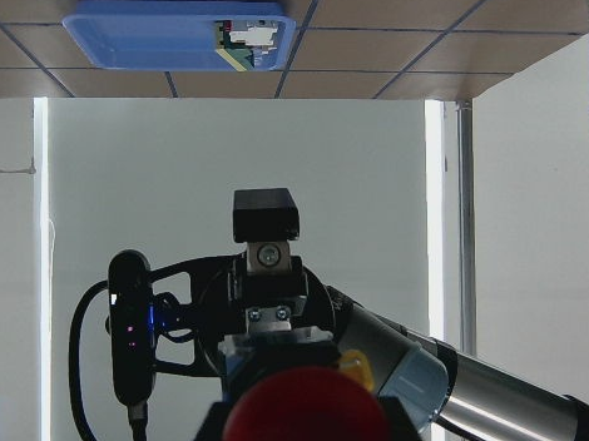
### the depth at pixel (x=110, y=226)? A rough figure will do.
234 centimetres.

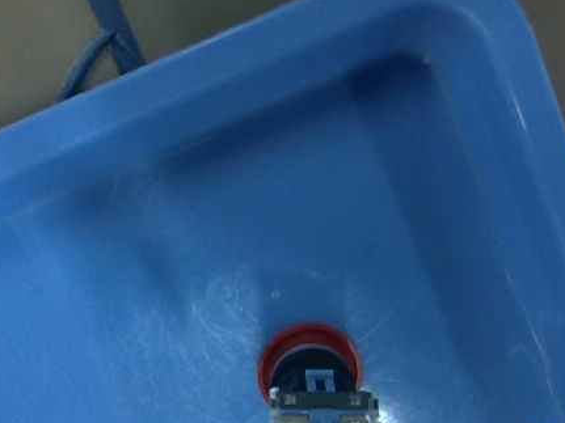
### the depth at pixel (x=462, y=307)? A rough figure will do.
22 centimetres.

